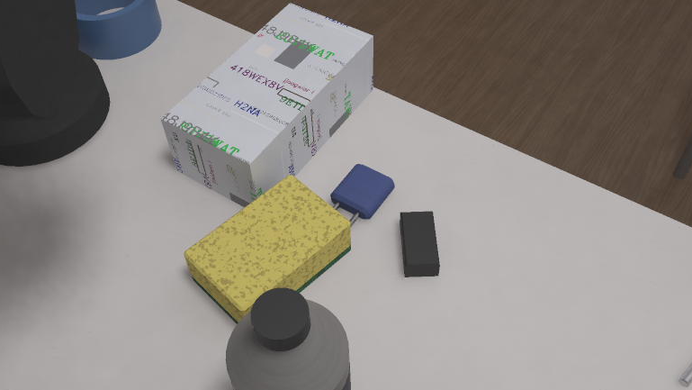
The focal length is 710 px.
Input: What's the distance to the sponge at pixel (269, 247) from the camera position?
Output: about 20.2 in
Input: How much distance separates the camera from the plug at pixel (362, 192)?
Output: about 22.5 in
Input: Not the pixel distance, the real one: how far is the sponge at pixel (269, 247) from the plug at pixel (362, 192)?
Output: about 3.9 in
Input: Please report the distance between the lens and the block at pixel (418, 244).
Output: about 21.1 in
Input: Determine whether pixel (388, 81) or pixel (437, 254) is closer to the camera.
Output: pixel (437, 254)
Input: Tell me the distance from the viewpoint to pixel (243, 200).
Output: about 22.6 in
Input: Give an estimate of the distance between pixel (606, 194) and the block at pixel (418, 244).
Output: about 6.7 in
